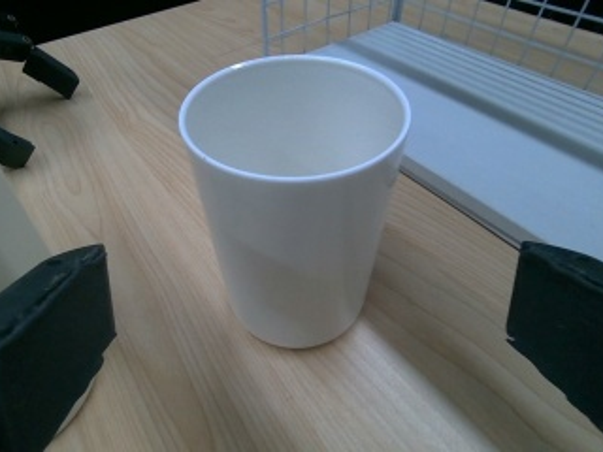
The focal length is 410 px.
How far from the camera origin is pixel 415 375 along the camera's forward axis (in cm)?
17.5

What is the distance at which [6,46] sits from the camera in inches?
11.54

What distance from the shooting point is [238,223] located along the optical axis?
0.125 metres

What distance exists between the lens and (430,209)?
0.795ft

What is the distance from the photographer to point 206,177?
0.386 feet

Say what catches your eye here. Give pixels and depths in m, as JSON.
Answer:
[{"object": "upright white plastic cup", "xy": [298, 198], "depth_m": 0.111}]

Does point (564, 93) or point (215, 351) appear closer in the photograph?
point (215, 351)

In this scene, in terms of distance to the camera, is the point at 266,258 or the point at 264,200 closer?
the point at 264,200

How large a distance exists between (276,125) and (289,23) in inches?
12.68

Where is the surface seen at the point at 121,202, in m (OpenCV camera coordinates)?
(-0.112, -0.015, 0.248)

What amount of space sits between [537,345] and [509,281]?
0.455 ft

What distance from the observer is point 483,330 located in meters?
0.190

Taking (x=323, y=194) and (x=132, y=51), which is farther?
(x=132, y=51)

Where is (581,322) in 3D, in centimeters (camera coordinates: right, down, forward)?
(4.7, 1.6, 7.2)

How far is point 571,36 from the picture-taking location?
1.284 ft

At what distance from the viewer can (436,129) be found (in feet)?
0.892

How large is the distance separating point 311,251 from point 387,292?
8.5 centimetres

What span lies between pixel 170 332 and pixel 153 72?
0.272 m
